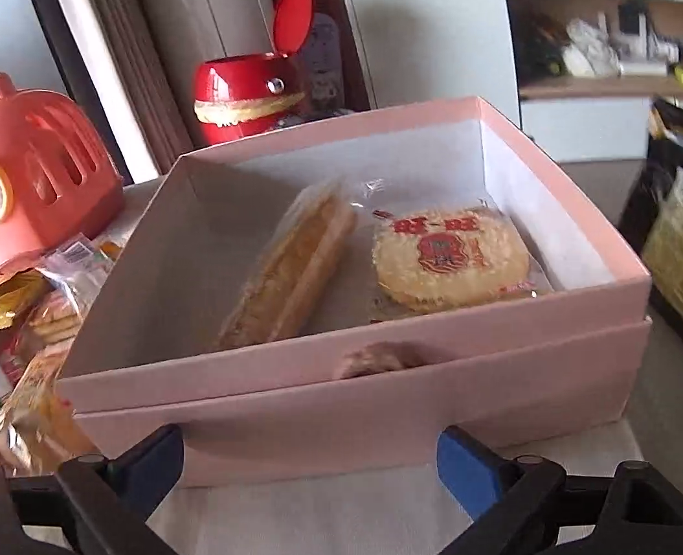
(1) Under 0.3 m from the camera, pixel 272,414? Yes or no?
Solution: Yes.
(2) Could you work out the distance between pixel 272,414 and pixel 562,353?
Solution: Approx. 0.081 m.
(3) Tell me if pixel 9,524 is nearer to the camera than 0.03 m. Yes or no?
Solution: No.
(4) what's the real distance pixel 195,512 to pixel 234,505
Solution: Approx. 0.016 m.
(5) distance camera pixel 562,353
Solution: Approx. 0.118 m.
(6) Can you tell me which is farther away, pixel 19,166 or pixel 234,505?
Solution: Pixel 19,166.
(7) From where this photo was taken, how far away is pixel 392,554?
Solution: Approx. 0.138 m.
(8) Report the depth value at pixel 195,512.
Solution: Approx. 0.164 m.
